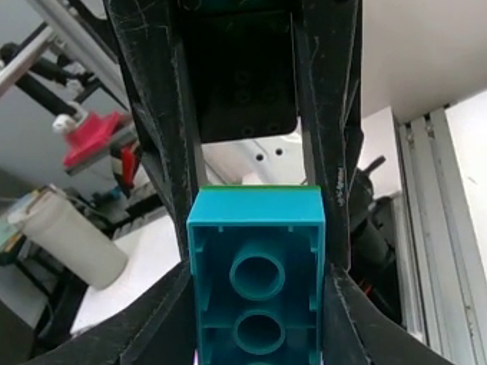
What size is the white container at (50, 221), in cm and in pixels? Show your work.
Real size: about 18.4 cm
Edge pixels: (32, 204), (115, 279)
Size in the image = sqrt((115 - 32)^2 + (279 - 204)^2) = 112 px
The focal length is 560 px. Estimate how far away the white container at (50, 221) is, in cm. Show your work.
Distance from the camera = focal length * real size / size in the image = 560 * 18.4 / 112 = 92.0 cm
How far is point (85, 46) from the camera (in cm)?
74.3
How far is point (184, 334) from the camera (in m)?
0.12
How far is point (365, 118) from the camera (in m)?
0.84
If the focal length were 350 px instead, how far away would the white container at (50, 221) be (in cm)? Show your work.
Distance from the camera = focal length * real size / size in the image = 350 * 18.4 / 112 = 57.5 cm
